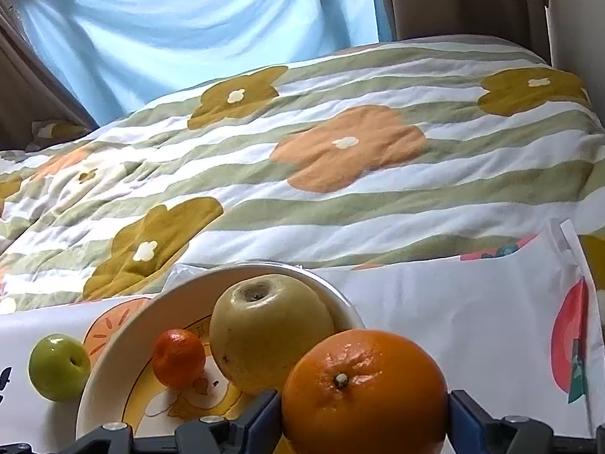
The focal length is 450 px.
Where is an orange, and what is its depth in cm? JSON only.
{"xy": [364, 410], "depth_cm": 11.3}
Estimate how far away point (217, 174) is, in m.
0.821
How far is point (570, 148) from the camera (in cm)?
61.9
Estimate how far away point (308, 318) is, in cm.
24.1
